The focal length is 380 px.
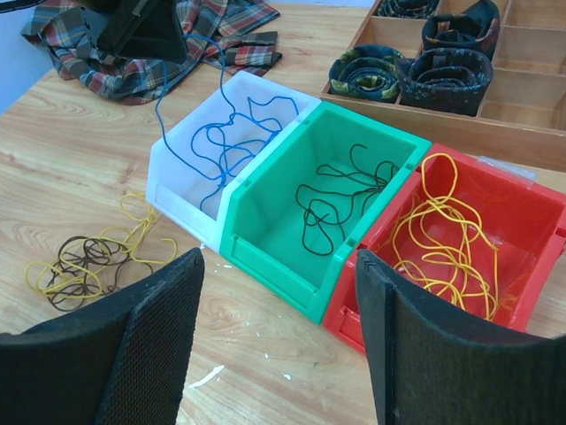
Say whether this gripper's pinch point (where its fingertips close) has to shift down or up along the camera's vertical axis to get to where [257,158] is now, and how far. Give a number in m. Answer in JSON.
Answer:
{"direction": "up", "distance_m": 0.069}

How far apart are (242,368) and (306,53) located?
45.4cm

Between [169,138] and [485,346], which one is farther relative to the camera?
[169,138]

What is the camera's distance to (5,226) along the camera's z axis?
1.611 feet

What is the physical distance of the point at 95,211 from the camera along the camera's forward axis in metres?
0.474

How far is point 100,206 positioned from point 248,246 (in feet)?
0.779

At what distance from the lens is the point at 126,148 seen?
0.530 metres

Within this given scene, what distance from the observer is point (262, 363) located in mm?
331

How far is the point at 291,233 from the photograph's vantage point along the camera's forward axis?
0.393 meters

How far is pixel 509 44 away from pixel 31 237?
25.09 inches

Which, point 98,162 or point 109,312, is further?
point 98,162

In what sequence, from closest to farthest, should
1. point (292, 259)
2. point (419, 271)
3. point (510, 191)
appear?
point (510, 191) < point (419, 271) < point (292, 259)

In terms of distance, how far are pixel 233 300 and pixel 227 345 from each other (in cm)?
4.3

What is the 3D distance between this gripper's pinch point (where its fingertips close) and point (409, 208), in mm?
196

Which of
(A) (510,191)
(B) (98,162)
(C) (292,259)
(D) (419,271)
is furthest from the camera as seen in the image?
(B) (98,162)

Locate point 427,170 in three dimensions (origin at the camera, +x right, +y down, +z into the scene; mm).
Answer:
(122, -35, 315)

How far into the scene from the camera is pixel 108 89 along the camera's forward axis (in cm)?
58.6

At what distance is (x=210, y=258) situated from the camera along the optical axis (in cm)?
40.2

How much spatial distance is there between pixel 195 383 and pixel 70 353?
30.1 centimetres

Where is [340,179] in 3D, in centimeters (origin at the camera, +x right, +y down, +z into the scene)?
(6.4, -3.7, 42.0)

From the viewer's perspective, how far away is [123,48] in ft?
1.055

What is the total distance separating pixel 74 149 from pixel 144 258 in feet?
0.803

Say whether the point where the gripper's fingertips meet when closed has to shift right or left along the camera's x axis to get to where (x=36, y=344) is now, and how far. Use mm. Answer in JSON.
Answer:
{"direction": "left", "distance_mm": 35}

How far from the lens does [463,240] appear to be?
0.345 meters

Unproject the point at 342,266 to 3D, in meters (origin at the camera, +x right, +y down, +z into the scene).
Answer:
(0.045, 0.040, 0.284)

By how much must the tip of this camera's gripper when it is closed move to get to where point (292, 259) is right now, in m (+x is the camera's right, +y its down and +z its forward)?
(0.010, 0.028, 0.227)

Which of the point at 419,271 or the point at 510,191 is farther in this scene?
the point at 419,271
